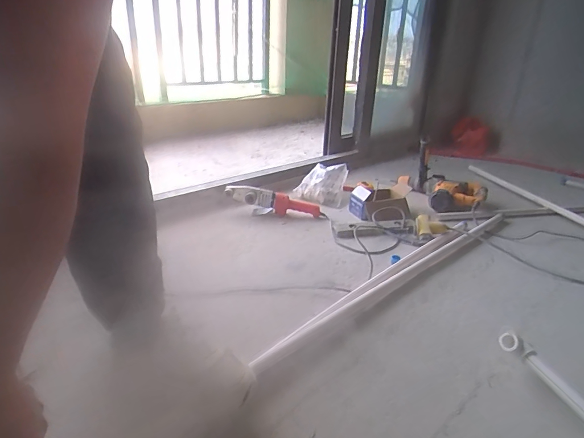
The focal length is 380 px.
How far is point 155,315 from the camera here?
63.5cm

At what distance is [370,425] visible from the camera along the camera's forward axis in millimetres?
644

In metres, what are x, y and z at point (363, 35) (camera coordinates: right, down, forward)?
(0.335, -0.860, 1.804)

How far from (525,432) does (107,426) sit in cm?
66.9

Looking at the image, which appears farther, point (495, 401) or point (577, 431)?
point (495, 401)

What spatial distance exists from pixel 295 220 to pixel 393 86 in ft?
5.74

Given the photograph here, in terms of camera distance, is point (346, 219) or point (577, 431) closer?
point (577, 431)

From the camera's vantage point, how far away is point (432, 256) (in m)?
1.15

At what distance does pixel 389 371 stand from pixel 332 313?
6.61 inches

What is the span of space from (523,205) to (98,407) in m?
1.69

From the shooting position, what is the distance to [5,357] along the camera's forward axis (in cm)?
35.6

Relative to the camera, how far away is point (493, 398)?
2.318 feet

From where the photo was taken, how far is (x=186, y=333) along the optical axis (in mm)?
646

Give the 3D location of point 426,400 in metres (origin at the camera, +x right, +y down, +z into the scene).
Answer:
(0.240, 0.325, 0.688)

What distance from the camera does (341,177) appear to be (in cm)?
154.0

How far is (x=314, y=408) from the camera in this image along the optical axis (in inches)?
25.63

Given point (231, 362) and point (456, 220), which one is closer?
point (231, 362)

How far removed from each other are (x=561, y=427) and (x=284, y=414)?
462 mm

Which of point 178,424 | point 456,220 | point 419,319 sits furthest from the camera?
point 456,220

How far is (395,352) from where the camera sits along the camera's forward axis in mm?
781

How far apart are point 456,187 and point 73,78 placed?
1490 mm

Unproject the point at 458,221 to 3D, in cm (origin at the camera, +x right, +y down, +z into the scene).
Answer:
(58.8, 0.9, 136.0)

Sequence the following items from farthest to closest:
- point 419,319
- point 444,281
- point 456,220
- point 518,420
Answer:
1. point 456,220
2. point 444,281
3. point 419,319
4. point 518,420
